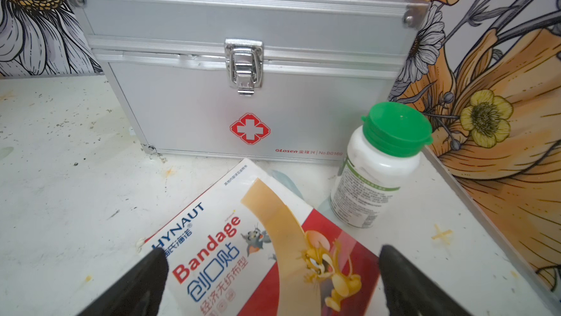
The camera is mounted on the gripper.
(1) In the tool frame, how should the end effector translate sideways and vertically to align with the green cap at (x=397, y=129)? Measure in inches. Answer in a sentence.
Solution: In gripper coordinates, pointing the fingers straight at the green cap at (x=397, y=129) calls for a shift of 3.2 inches right and 1.1 inches up.
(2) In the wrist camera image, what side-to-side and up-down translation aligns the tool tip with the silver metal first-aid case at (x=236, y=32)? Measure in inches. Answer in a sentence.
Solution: Move the gripper 1.1 inches left and 3.1 inches up.
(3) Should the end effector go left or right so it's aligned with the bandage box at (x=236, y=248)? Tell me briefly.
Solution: left
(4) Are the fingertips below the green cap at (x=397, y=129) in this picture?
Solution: Yes.
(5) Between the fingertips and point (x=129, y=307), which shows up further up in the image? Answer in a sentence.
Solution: The fingertips are further up in the image.
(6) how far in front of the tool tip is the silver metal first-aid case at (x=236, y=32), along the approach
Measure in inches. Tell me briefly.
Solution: 4.3 inches.
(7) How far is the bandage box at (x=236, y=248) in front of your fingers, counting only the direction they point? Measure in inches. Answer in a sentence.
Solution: It's 1.4 inches.
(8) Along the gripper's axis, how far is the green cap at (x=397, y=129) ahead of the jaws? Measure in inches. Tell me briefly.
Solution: Roughly 2.5 inches ahead of the tips.
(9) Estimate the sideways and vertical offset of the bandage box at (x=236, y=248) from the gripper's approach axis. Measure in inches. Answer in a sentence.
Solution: The sideways and vertical offset from the gripper's axis to the bandage box at (x=236, y=248) is 1.0 inches left and 1.7 inches down.
